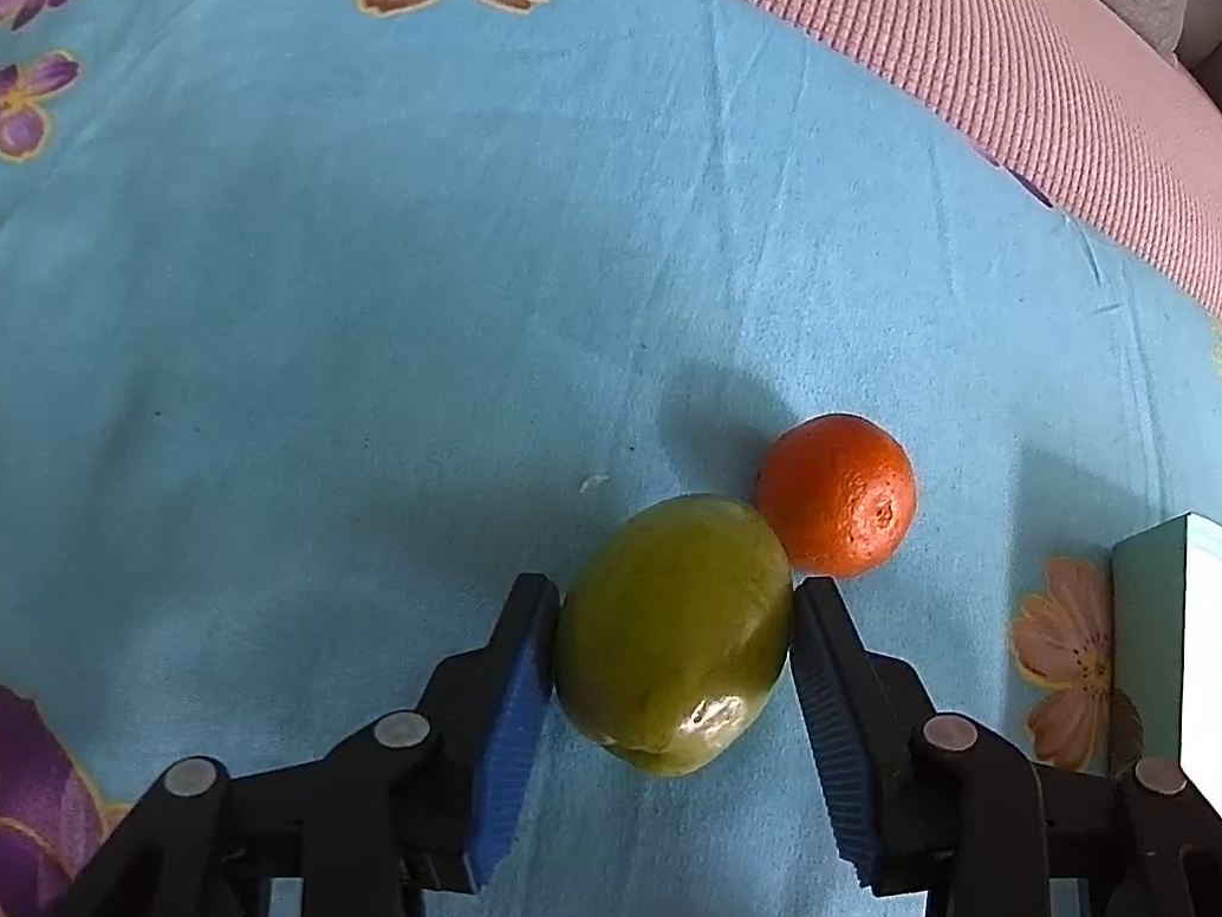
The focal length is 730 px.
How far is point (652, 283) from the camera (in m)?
0.172
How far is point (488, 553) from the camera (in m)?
0.132
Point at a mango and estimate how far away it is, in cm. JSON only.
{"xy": [673, 633], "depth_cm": 10.5}
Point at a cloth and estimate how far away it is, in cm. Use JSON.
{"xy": [298, 339], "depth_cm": 13.2}
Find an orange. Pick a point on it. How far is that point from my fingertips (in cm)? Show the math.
Where the fingertips would meet: at (664, 592), depth ≈ 13.1 cm
Orange: at (836, 496), depth ≈ 14.1 cm
Forward = object depth - fingertip depth = 14.1 - 13.1 = 1.0 cm
Right of the fingertips ≈ 3.4 cm
Down from the fingertips ≈ -1.6 cm
Distance = sqrt(forward^2 + right^2 + down^2) = sqrt(1.0^2 + 3.4^2 + (-1.6)^2) = 3.9 cm
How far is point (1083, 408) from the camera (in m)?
0.224
